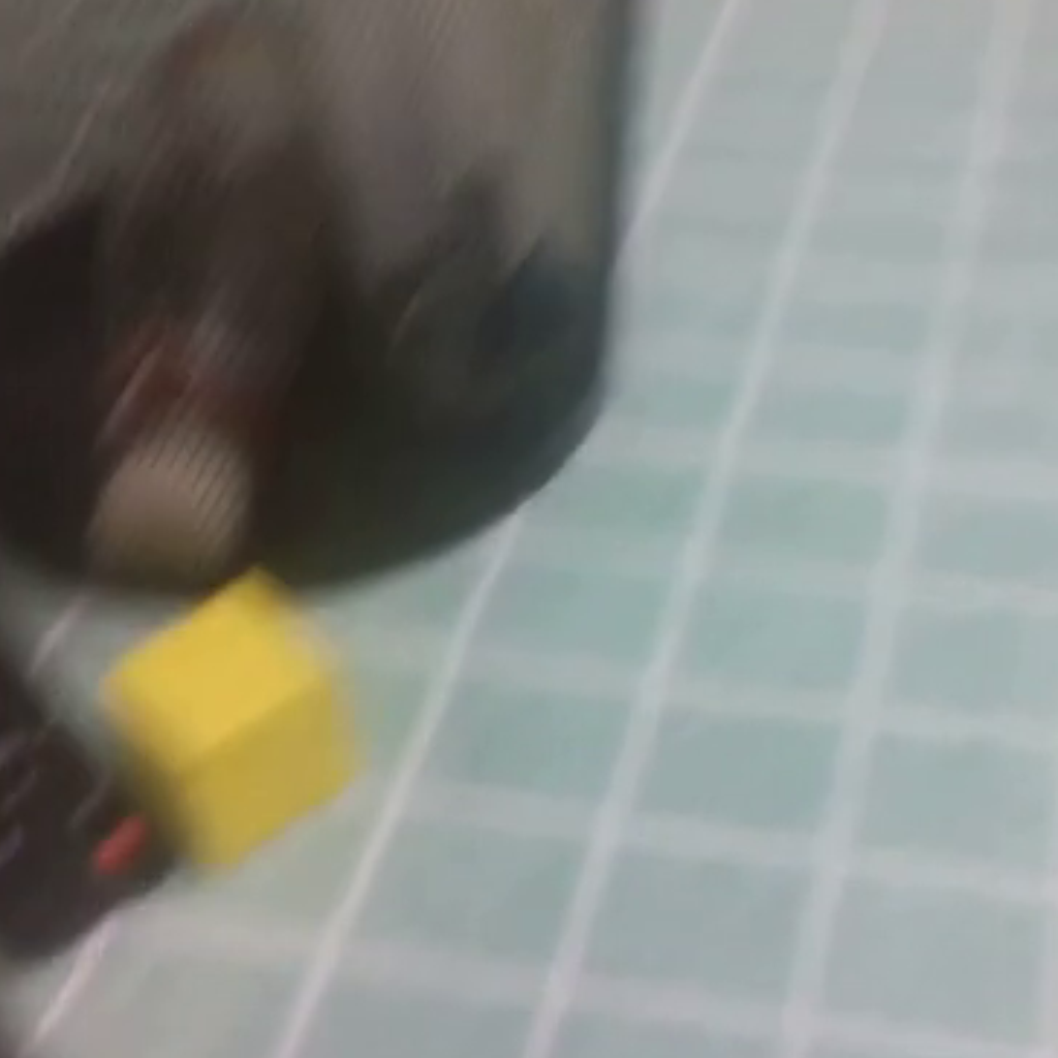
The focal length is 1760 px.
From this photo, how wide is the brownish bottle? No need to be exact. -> 4 cm
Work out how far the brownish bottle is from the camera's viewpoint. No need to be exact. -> 38 cm
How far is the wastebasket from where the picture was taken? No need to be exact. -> 35 cm
